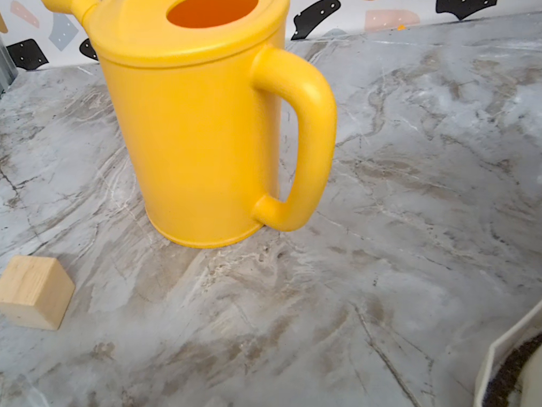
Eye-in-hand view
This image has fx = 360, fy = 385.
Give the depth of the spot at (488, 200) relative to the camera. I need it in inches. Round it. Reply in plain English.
In camera coordinates, the spot at (488, 200) has a depth of 10 in.
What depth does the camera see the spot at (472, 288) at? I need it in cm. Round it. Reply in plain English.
The camera sees the spot at (472, 288) at a depth of 22 cm.
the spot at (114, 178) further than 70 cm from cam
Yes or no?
no
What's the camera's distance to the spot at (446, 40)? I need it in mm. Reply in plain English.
From the viewpoint of this photo, the spot at (446, 40) is 393 mm away.
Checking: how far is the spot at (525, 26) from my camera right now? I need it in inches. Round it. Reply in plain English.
The distance from the camera to the spot at (525, 26) is 16 in.
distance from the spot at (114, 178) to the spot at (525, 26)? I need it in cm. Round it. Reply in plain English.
A straight line from the spot at (114, 178) to the spot at (525, 26) would be 39 cm long.
